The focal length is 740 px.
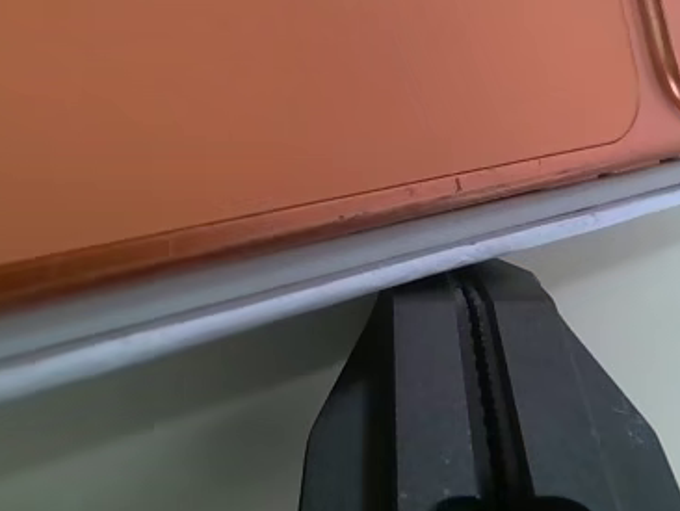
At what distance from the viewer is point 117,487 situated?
0.085 m

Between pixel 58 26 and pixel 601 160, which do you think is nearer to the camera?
pixel 58 26

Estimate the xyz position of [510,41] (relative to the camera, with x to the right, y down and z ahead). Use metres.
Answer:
(0.021, -0.026, 0.087)

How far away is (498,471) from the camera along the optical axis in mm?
62

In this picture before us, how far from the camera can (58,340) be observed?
0.069 m

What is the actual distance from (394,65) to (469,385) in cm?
3.5

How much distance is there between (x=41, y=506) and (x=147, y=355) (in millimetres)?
26

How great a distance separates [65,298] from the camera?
2.69 inches

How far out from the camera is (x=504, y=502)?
2.39 inches

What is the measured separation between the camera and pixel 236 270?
0.244 ft

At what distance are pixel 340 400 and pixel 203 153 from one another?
2.7cm

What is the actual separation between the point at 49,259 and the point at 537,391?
0.147ft

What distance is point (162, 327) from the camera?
0.232ft

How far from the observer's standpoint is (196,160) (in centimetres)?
7.0

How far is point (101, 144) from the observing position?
2.62 inches

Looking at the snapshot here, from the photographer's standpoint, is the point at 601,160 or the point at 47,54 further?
the point at 601,160

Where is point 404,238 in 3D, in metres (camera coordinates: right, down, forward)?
(0.007, -0.002, 0.081)

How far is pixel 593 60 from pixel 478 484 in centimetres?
6.1

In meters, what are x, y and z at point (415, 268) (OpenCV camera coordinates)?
(0.008, 0.001, 0.080)

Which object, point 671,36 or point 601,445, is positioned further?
point 671,36
